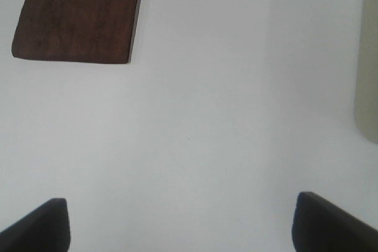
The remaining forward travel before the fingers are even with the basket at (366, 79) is 19.6 cm.
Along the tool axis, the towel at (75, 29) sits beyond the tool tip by 32.5 cm.
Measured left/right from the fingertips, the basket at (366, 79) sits 18.4 cm to the right.
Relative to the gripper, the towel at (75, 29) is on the left.
